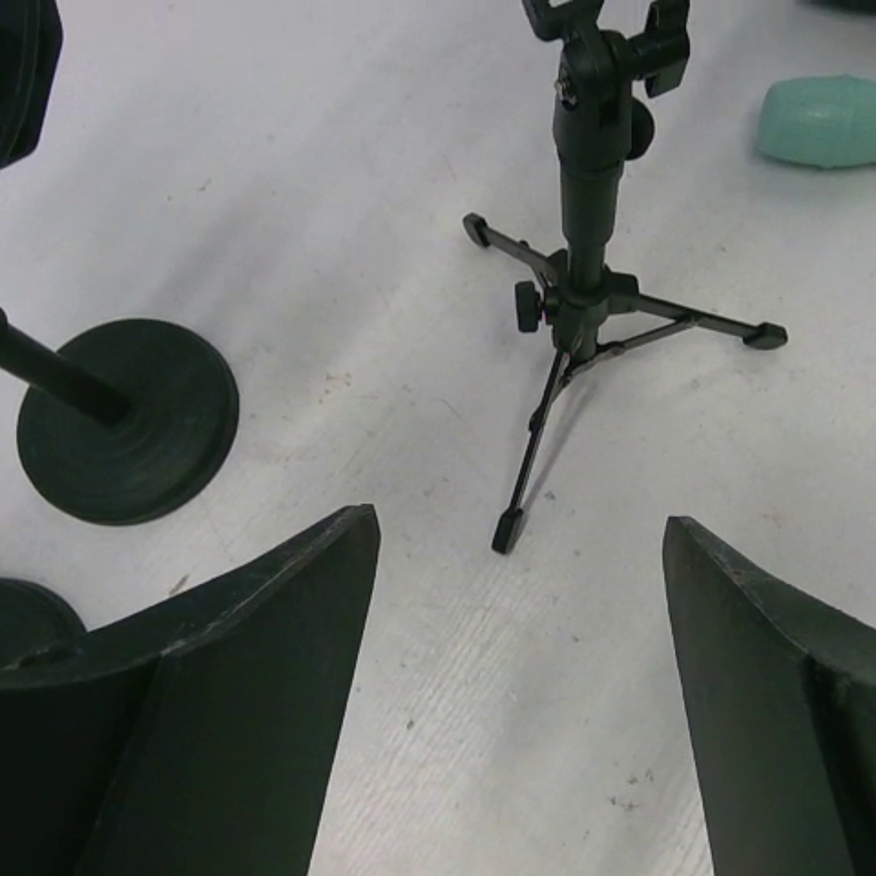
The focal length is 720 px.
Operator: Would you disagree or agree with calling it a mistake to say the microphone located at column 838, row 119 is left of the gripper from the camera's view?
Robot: Agree
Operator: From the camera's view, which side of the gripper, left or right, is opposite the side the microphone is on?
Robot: Left
